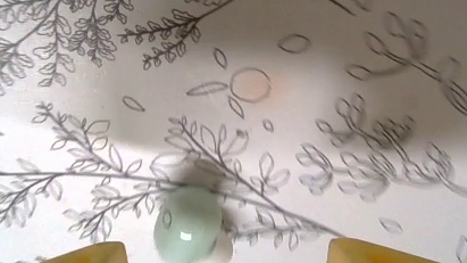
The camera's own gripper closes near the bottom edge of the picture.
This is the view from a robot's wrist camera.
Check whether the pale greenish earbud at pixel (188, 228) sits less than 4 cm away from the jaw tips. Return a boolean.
true
